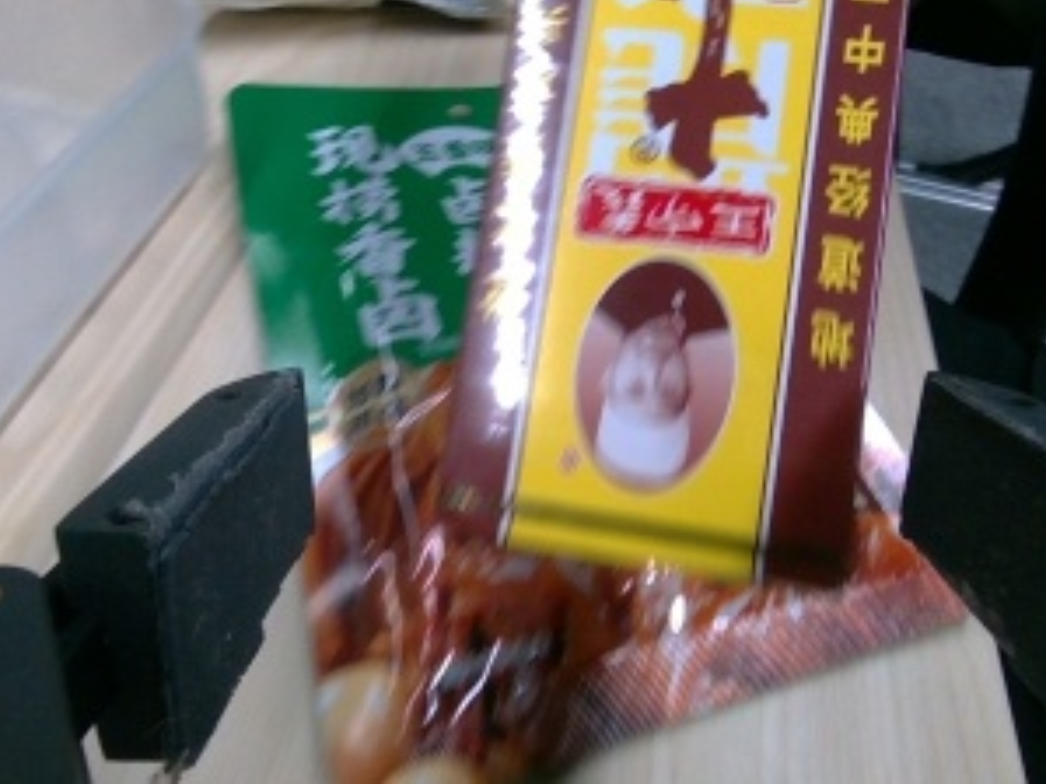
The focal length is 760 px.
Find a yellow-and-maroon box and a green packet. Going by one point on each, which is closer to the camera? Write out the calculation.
Yellow-and-maroon box: at (662, 376), depth ≈ 11.8 cm
Green packet: at (358, 162), depth ≈ 25.4 cm
Comparison: 11.8 < 25.4
Closer to the camera: yellow-and-maroon box
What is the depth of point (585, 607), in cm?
17.0
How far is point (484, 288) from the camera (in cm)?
12.5
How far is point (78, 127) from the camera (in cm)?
26.3
